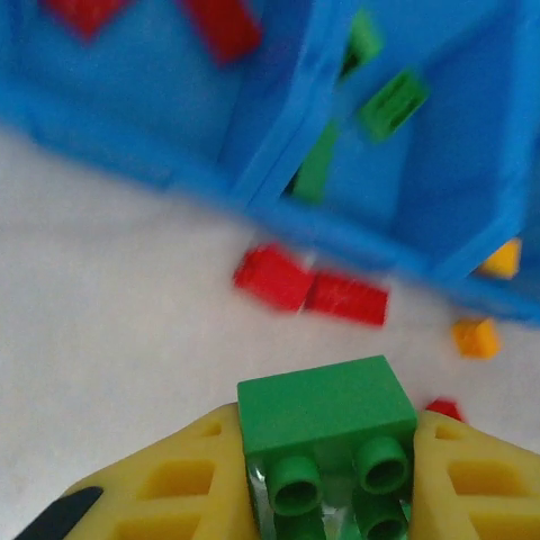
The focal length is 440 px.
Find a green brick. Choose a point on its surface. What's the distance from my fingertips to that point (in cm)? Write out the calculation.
Where the fingertips would meet: pixel (331, 438), depth ≈ 9.3 cm
Green brick: pixel (405, 92), depth ≈ 37.0 cm
Forward = object depth - fingertip depth = 37.0 - 9.3 = 27.7 cm
Right of the fingertips ≈ 6.5 cm
Down from the fingertips ≈ -18.5 cm
Distance = √(forward² + right² + down²) = √(27.7² + 6.5² + (-18.5)²) = 33.9 cm
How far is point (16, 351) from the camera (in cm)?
23.7
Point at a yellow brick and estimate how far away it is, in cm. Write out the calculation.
Position in the image: (477, 340)
Edge pixels: (455, 340), (500, 338)
Apparent size = √((500 - 455)² + (340 - 338)²) = 45 px
Physical size ≈ 3.8 cm
Depth = focal length × physical size / apparent size = 440 × 3.8 / 45 = 37.2 cm
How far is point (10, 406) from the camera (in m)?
0.234
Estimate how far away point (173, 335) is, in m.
0.280
